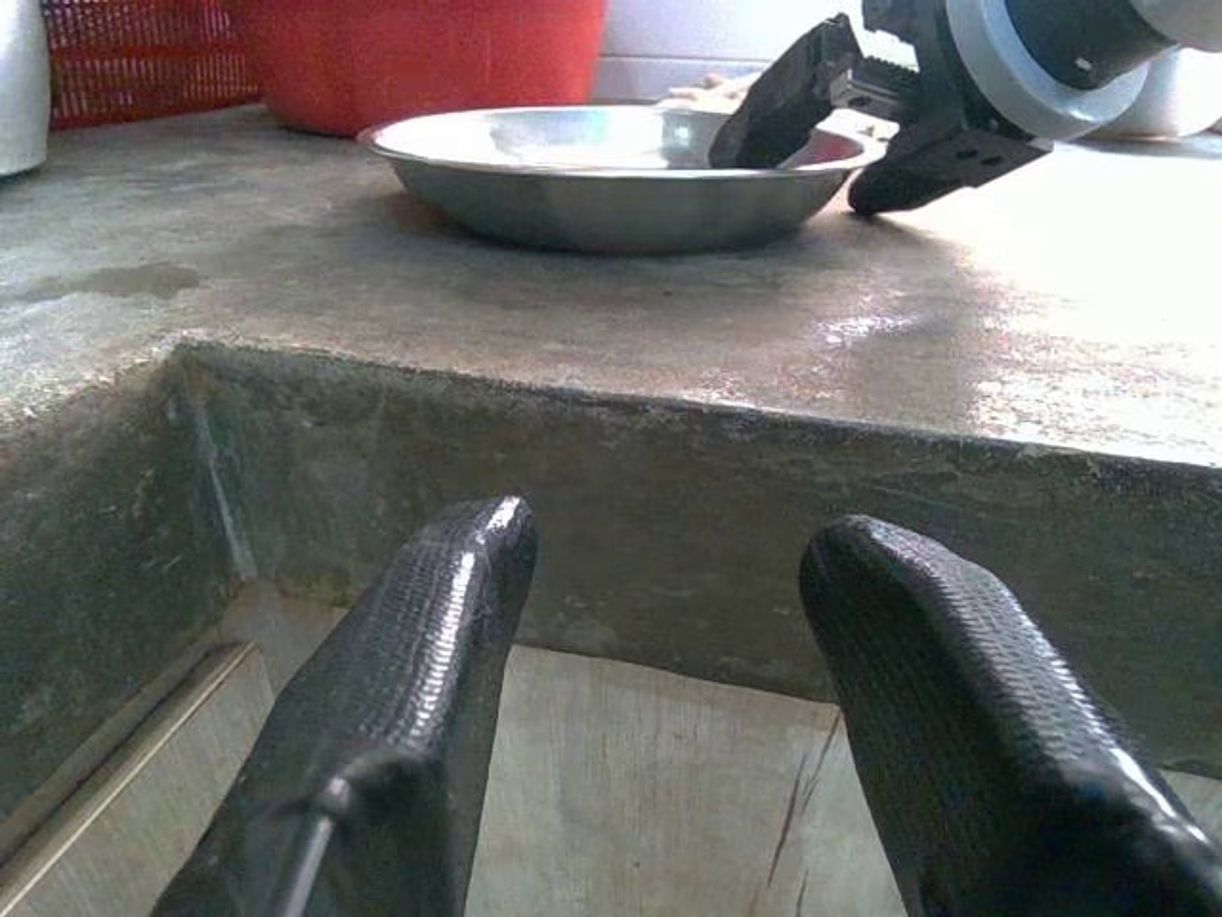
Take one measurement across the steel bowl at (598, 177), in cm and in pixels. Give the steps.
True size ~ 14.2 cm
Endpoints: (396, 170), (841, 186)
Size in the image = sqrt((841 - 396)**2 + (186 - 170)**2) = 445 px
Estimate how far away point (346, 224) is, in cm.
28.3
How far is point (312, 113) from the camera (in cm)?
45.8
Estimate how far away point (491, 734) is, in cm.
8.1
